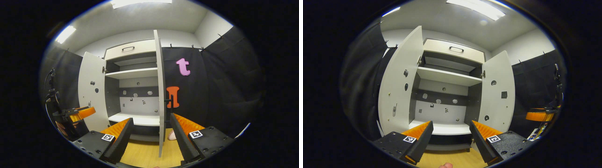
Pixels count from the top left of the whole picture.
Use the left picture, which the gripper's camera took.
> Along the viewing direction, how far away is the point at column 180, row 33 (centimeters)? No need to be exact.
110 cm
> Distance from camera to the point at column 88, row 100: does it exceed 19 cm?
yes
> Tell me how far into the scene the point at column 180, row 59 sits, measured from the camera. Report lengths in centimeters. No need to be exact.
71 cm
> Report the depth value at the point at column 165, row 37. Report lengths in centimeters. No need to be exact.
112 cm
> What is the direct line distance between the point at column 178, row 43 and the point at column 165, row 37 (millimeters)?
295 mm
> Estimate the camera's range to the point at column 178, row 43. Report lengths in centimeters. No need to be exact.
108 cm
